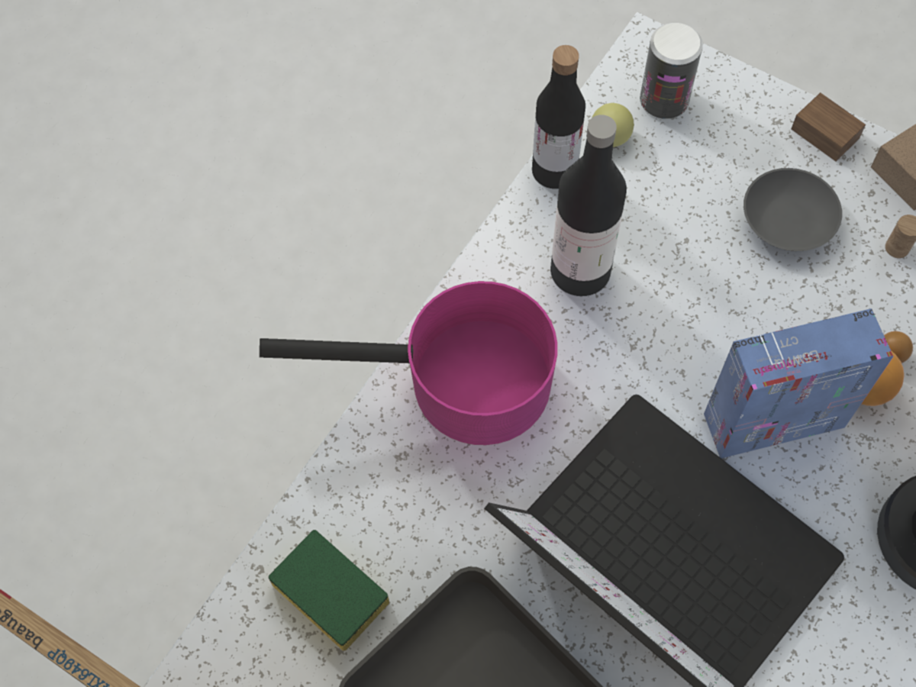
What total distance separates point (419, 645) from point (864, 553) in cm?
50.8

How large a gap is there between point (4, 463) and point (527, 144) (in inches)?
50.08

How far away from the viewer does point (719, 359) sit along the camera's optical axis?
5.012ft

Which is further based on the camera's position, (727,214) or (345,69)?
(345,69)

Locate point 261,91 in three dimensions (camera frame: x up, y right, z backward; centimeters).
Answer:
(56.9, -44.3, -285.3)

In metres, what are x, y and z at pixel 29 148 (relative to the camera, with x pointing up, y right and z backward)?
(0.430, -0.946, -2.792)

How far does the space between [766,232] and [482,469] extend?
1.571ft

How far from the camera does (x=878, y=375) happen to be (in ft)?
4.435

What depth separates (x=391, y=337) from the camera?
257.4 cm

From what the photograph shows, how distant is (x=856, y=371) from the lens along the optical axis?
1.323 m

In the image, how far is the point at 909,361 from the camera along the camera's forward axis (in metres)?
1.523

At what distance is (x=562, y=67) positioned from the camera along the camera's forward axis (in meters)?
1.441

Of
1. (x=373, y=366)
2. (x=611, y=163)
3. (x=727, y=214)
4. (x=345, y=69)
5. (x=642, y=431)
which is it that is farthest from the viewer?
(x=345, y=69)

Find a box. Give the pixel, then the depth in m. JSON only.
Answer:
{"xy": [795, 382], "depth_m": 1.308}

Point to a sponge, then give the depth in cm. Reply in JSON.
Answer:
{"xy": [329, 589], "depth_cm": 137.7}

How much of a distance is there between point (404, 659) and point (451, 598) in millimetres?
84

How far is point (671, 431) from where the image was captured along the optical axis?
147.4 cm

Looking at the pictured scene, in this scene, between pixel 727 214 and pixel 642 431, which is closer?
pixel 642 431

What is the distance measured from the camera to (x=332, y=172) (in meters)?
2.753
